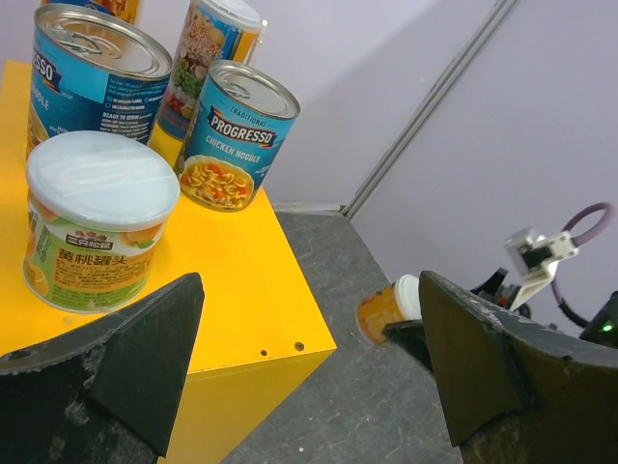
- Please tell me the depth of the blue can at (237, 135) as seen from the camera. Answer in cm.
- 31.0 cm
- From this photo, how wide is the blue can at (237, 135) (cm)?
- 7.6 cm
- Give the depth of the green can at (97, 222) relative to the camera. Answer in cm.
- 18.6 cm
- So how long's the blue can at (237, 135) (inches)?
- 5.4 in
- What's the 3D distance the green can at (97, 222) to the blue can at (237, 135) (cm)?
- 15.1 cm
